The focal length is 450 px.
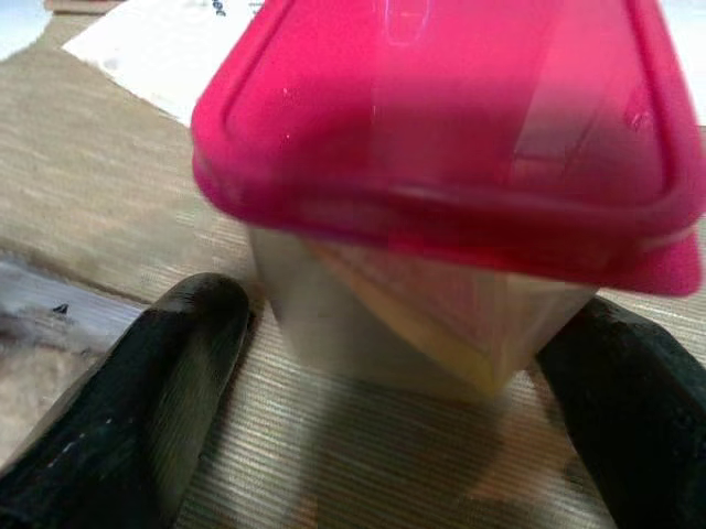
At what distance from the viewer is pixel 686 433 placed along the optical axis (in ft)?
0.19

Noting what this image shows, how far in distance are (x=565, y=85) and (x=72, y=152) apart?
14.4cm

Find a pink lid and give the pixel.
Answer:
(440,165)

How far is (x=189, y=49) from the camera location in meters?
0.17

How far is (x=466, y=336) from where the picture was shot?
0.267ft

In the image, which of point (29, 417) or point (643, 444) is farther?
point (29, 417)

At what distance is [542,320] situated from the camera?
0.08 meters

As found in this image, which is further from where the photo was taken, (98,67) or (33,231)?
(98,67)

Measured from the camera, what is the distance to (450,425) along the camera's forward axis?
3.72 inches

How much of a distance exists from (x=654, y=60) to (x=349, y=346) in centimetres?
7.1

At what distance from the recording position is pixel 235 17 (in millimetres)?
168

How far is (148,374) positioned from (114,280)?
63mm

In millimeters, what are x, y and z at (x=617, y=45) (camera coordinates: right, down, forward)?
(42, -34, 72)

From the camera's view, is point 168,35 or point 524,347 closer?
point 524,347

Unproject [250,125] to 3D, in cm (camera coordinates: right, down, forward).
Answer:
(-1.4, -1.9, 6.3)

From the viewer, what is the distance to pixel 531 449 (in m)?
0.09

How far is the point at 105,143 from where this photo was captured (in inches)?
5.74

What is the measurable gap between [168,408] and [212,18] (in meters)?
0.16
